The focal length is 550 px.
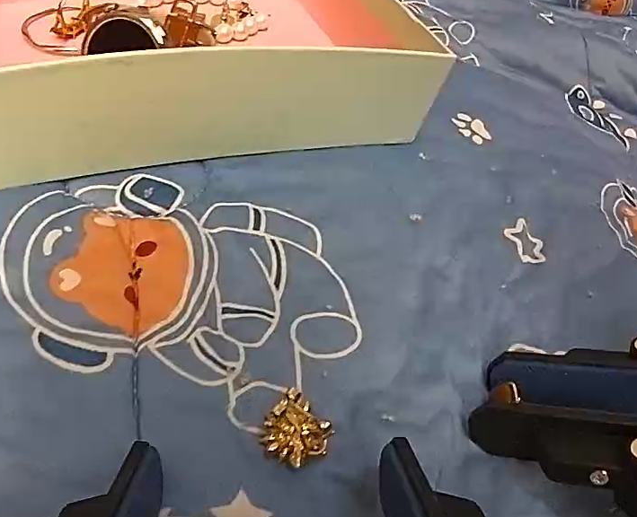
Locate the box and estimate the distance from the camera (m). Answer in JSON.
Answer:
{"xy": [177, 127], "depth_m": 0.180}

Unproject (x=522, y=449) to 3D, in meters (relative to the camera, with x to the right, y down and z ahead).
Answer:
(0.056, 0.050, 0.136)

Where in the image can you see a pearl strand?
(204, 2)

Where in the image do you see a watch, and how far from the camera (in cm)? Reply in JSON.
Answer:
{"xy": [123, 33], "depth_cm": 18.6}

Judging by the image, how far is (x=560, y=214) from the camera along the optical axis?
23.6 centimetres

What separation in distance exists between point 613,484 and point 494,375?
5.1 cm

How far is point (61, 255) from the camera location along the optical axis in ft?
0.49

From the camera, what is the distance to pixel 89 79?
0.15 m

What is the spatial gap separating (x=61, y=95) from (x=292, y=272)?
9.0cm

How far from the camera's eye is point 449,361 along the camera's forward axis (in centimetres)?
16.1

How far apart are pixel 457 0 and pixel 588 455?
12.67 inches

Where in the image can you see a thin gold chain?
(56, 20)

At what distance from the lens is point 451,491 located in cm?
13.2

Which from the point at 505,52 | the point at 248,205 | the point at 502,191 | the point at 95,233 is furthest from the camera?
the point at 505,52

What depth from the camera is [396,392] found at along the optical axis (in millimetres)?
149

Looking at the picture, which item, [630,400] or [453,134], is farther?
[453,134]

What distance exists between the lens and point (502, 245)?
0.678 ft

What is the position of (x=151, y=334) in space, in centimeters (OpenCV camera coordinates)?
(-4.5, 2.0, 14.2)

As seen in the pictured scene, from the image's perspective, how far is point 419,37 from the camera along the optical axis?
22.5 centimetres

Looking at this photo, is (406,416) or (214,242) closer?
(406,416)

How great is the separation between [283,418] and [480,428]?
0.05 m
